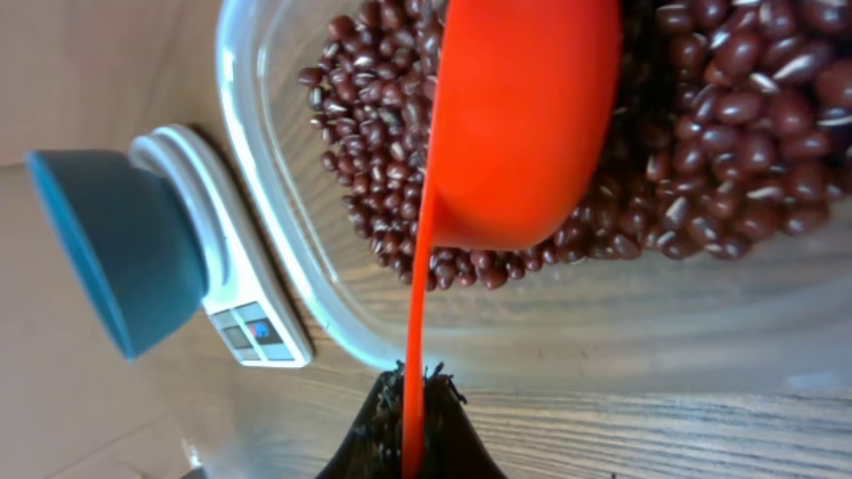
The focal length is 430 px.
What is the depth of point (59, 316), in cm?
90.4
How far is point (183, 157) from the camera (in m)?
0.316
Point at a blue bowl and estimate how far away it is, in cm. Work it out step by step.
Location: (123, 226)
Edge pixels: (83, 150), (175, 329)
Size in pixels = sqrt((175 - 83)**2 + (329 - 150)**2) = 201 px
Physical size ~ 13.9 cm
Depth = focal length * physical size / size in pixels = 430 * 13.9 / 201 = 29.7 cm
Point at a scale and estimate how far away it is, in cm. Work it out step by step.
Location: (246, 306)
Edge pixels: (161, 128), (280, 367)
Size in pixels = sqrt((280 - 161)**2 + (367 - 128)**2) = 267 px
Physical size ~ 21.3 cm
Depth = focal length * physical size / size in pixels = 430 * 21.3 / 267 = 34.3 cm
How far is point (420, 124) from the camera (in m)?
0.124
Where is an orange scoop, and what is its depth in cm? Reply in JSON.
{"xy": [527, 77], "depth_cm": 8.3}
